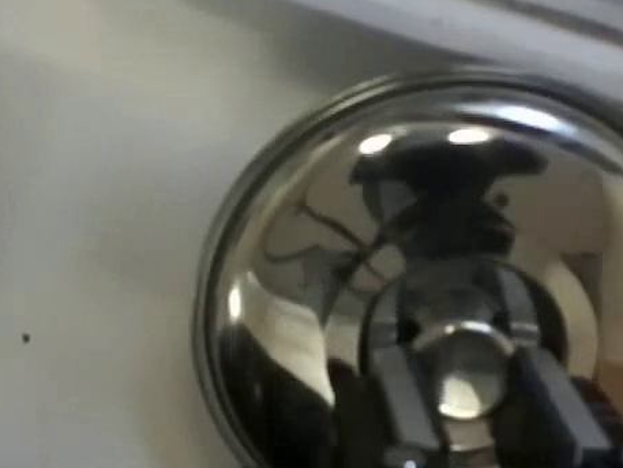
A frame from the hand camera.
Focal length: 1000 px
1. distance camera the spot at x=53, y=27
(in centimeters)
20.0cm.
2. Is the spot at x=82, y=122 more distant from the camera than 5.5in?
Yep.
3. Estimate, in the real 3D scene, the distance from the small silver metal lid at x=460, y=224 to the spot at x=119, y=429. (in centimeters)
8.8cm.
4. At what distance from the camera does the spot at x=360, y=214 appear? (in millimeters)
181mm.
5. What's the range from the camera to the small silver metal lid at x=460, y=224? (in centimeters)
18.0cm.
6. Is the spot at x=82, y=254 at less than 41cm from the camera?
Yep.
